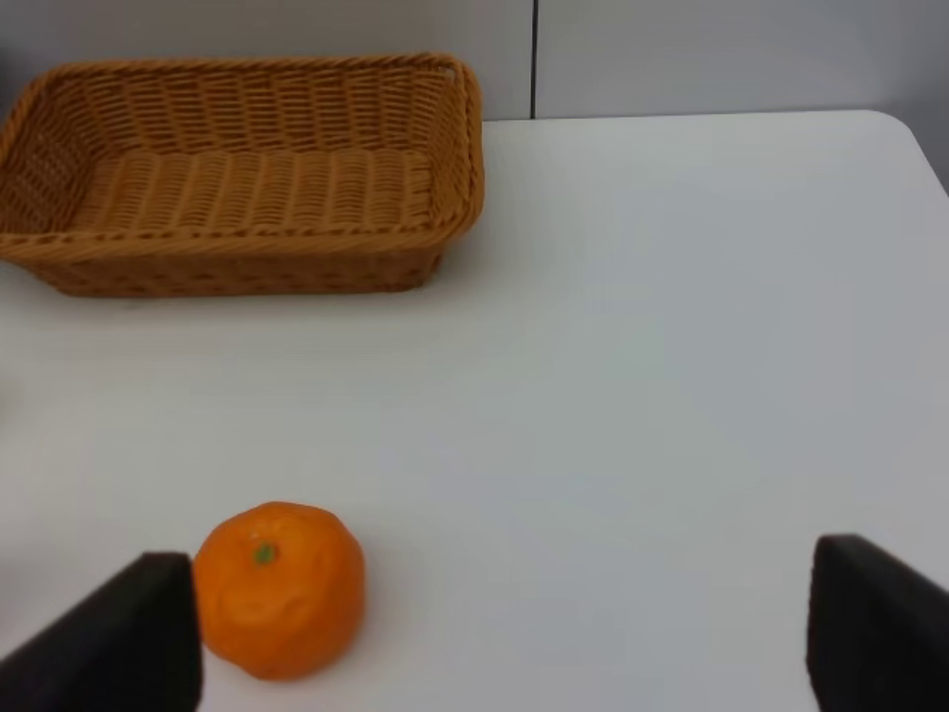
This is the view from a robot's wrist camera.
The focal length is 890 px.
Horizontally, the orange near [279, 589] is offset from the gripper to the left.
In camera coordinates, the orange near [279, 589] has a depth of 35.6 cm.
